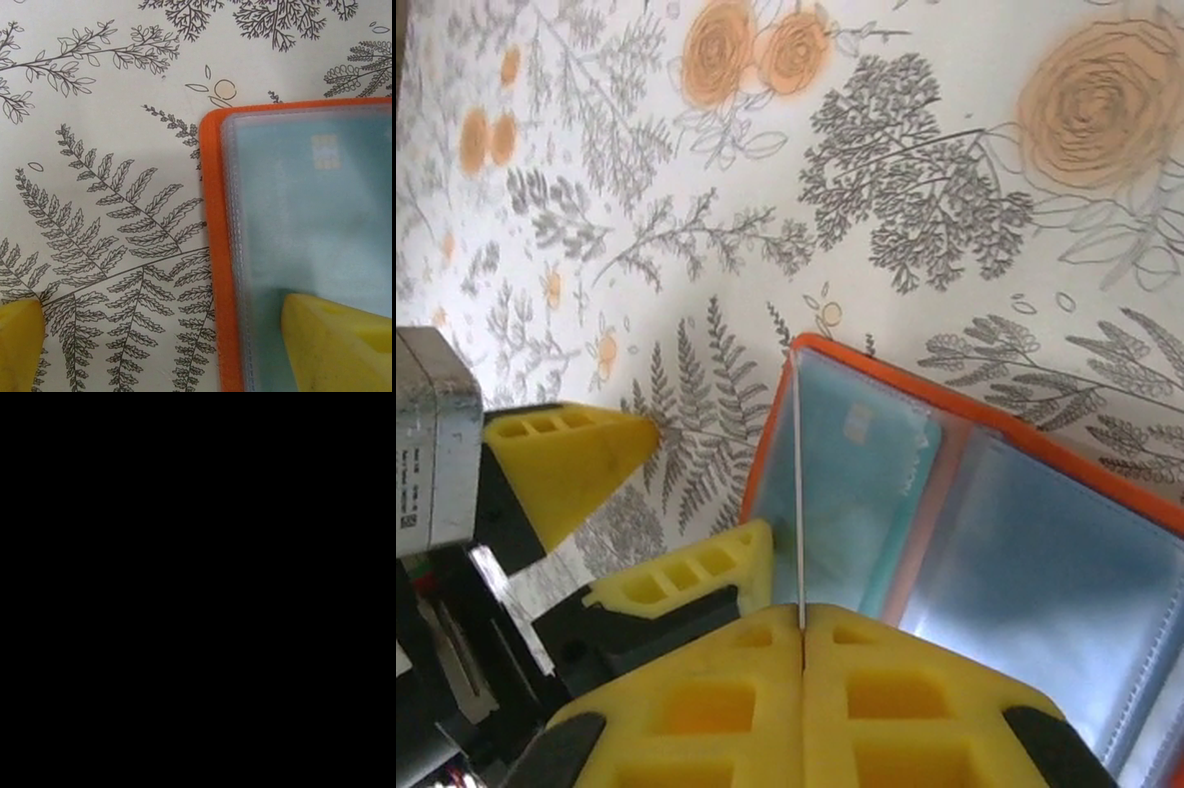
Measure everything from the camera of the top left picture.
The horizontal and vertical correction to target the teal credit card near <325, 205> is 5 centimetres right and 3 centimetres up.
